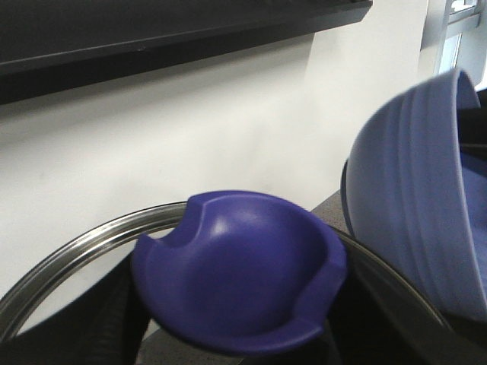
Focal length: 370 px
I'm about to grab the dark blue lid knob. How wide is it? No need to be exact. About 5 centimetres, judging by the image.
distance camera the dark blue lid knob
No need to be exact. Looks like 11 centimetres.
